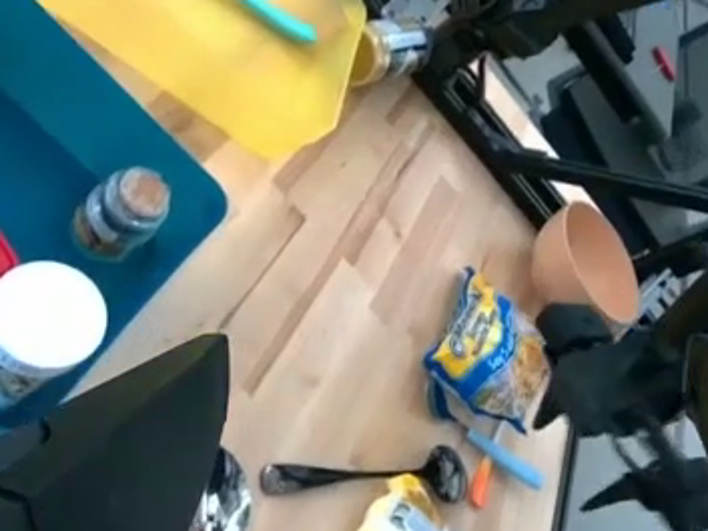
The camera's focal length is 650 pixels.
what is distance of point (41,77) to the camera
39.0 cm from the camera.
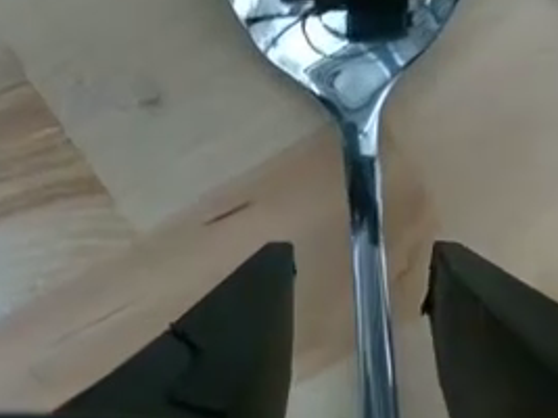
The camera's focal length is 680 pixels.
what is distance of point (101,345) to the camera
13.3 cm from the camera.
